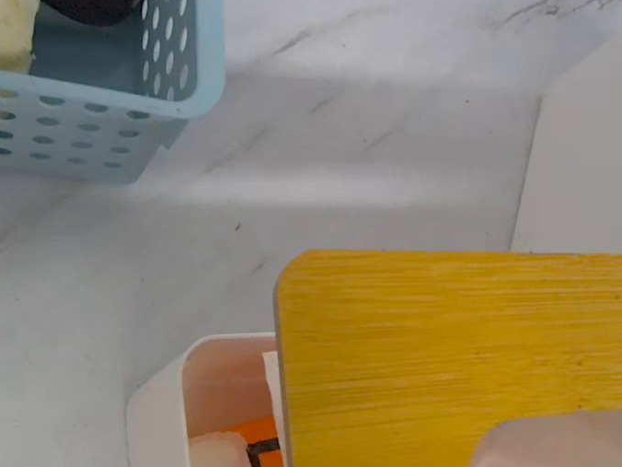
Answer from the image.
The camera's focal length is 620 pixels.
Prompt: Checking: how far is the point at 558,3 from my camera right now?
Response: ~0.513 metres

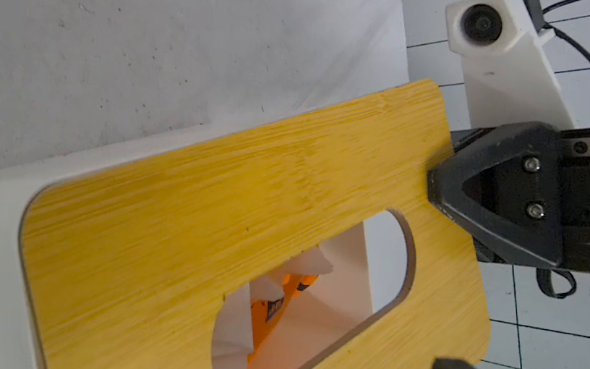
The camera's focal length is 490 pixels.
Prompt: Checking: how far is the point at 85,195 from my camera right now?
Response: ~0.120 metres

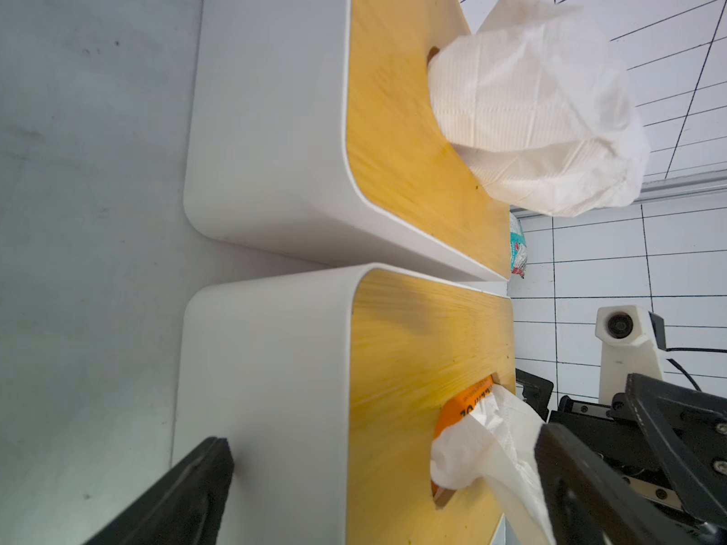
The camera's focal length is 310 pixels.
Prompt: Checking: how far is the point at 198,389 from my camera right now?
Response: ~0.117 metres

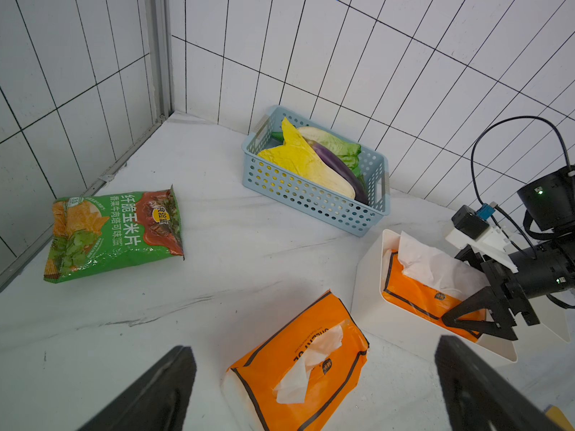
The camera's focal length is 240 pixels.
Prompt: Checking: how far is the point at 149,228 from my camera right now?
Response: ~0.334 metres

